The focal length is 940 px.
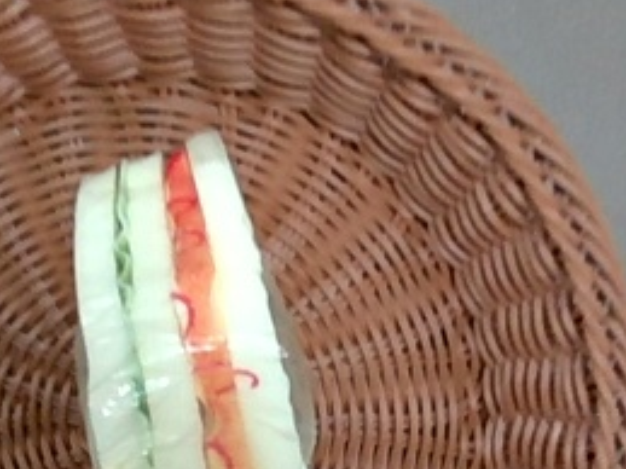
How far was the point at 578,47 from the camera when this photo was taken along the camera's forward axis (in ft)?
1.071

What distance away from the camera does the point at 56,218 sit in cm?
29.2

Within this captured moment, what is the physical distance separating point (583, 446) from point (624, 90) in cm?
12.4

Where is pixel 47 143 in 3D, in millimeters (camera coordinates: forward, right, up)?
(297, -84, 28)

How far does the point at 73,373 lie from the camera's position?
0.958ft

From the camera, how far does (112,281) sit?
24.4 cm

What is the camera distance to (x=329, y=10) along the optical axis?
260 mm

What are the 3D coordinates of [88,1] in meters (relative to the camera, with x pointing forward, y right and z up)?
(0.271, -0.064, 0.066)

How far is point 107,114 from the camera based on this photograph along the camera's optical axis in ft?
0.984

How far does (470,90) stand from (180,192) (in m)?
0.083

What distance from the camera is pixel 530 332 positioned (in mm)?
287

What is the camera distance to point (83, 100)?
0.987 feet

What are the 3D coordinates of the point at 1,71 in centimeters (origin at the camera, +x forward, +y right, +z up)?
(28.5, -9.5, 4.9)

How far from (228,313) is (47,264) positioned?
88 millimetres

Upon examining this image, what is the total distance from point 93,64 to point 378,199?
0.099 metres

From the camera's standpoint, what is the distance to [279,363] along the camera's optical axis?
0.223 meters

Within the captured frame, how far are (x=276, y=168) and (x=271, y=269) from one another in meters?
0.032
